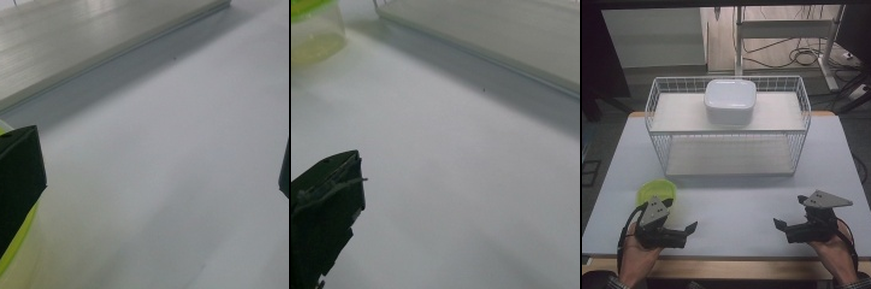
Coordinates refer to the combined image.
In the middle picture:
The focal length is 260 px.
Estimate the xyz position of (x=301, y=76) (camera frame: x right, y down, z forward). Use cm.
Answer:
(-15.5, -8.0, 32.4)

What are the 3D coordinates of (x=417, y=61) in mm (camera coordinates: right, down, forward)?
(-20, -95, 305)

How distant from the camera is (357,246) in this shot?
178 mm

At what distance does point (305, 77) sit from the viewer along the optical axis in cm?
32.1

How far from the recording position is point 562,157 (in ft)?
0.63

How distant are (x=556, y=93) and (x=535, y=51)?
53 millimetres

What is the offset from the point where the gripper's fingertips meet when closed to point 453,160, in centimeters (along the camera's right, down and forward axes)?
(-0.6, 0.6, 9.7)

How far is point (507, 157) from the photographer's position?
0.20 m

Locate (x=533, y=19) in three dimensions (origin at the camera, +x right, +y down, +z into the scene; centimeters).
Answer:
(11.6, -14.8, 29.8)

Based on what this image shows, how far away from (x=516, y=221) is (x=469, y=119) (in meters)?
0.10

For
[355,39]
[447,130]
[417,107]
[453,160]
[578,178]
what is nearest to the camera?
[578,178]

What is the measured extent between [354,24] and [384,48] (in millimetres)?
96

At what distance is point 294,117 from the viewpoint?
10.88 inches

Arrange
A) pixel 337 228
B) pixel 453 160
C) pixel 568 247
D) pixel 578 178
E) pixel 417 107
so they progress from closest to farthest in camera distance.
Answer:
pixel 337 228 < pixel 568 247 < pixel 578 178 < pixel 453 160 < pixel 417 107

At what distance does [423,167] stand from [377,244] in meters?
0.07

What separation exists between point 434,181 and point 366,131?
8.7 centimetres

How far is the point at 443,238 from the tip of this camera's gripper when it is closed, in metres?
0.08

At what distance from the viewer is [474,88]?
259mm

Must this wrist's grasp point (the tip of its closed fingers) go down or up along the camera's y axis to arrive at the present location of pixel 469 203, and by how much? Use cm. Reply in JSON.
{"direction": "down", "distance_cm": 3.5}

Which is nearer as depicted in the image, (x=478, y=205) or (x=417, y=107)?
(x=478, y=205)

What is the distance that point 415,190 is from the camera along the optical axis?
0.648ft

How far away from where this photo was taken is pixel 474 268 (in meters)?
0.15

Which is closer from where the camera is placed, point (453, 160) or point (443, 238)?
point (443, 238)

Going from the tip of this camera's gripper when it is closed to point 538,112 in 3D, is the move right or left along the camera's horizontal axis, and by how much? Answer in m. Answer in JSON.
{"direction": "right", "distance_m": 0.070}

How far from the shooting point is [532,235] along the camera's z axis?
0.16 meters

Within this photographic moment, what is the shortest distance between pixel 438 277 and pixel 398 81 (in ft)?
0.66

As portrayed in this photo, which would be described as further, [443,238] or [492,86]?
[492,86]
